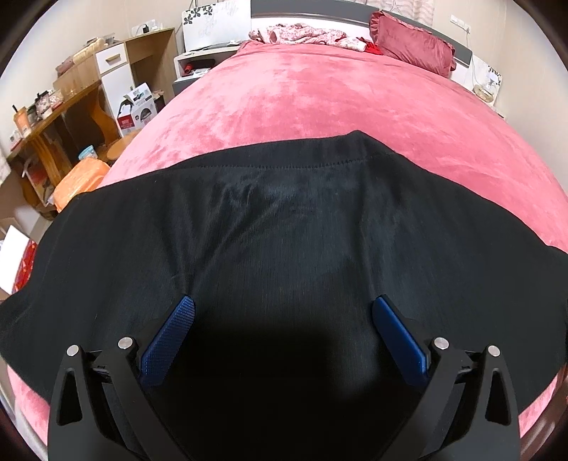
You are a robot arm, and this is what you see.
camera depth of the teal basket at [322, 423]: Teal basket not visible.
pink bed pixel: [319, 106]
